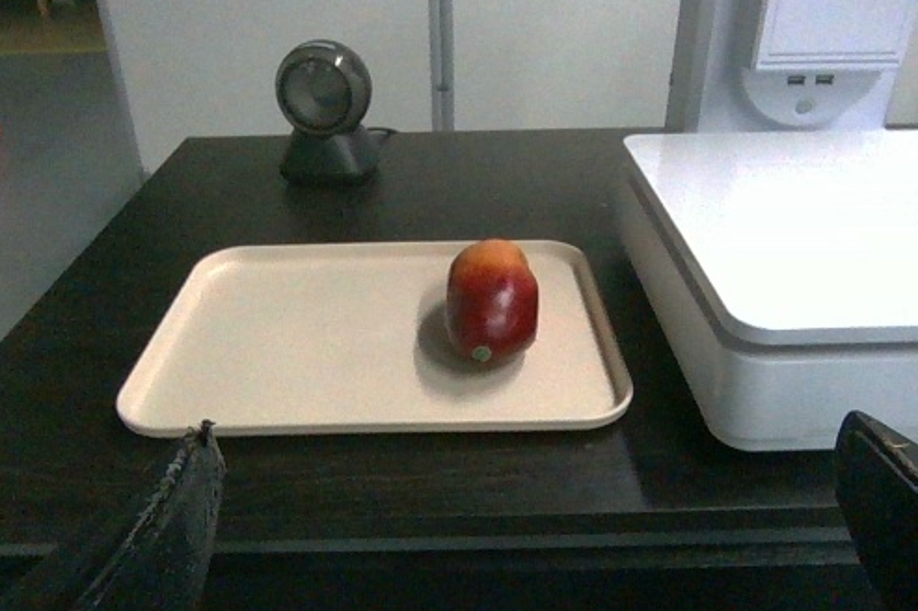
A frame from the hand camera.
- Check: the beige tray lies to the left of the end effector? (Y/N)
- Y.
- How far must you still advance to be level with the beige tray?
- About 0.347 metres.
